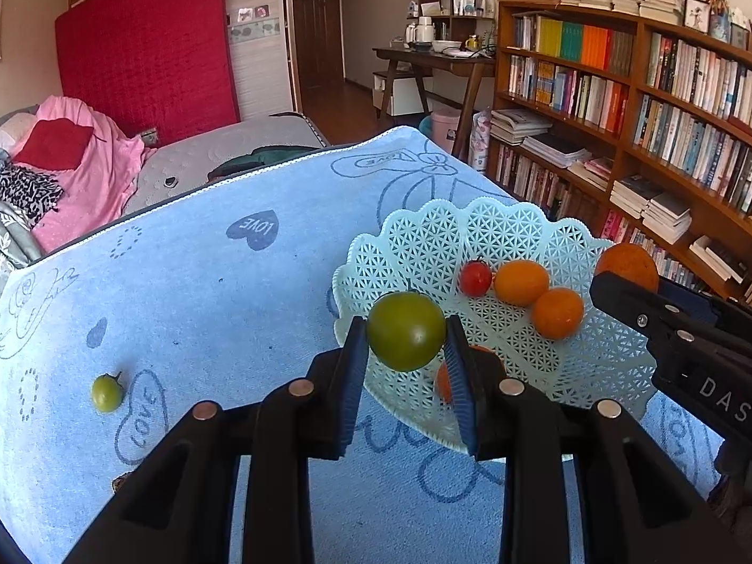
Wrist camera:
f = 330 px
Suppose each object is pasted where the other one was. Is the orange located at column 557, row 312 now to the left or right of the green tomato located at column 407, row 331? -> Left.
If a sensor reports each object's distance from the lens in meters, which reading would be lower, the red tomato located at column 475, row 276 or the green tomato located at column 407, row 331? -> The green tomato.
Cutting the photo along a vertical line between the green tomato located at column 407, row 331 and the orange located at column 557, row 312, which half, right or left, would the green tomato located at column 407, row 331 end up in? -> Left.
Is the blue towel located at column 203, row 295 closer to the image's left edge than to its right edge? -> Yes.
